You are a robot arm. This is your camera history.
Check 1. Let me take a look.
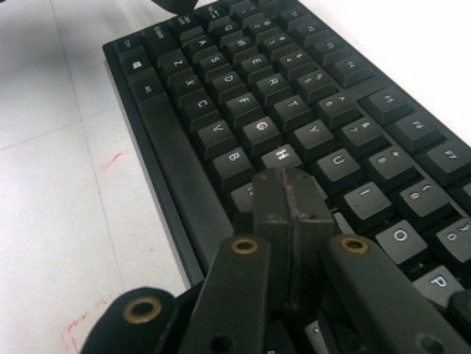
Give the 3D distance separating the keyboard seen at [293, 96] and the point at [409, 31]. 11 cm.
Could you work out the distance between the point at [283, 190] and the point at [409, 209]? 6 cm.
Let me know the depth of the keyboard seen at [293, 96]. 16 cm.
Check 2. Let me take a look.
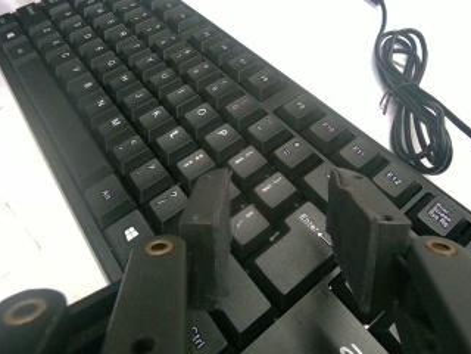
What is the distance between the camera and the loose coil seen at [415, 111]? 16 cm.
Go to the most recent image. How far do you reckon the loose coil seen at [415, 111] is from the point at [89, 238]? 17 cm.
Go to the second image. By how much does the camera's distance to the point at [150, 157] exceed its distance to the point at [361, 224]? 8 cm.
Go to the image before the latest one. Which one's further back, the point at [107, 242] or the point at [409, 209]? The point at [107, 242].
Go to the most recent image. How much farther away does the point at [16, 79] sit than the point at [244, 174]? 6 cm.
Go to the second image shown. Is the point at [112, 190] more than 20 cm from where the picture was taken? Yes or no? No.
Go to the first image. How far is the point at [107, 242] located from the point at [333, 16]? 20 cm.
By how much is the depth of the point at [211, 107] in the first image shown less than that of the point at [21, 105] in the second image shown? 3 cm.
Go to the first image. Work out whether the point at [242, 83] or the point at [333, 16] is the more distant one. The point at [333, 16].
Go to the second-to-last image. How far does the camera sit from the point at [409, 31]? 20 cm.
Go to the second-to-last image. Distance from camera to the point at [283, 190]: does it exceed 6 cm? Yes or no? Yes.
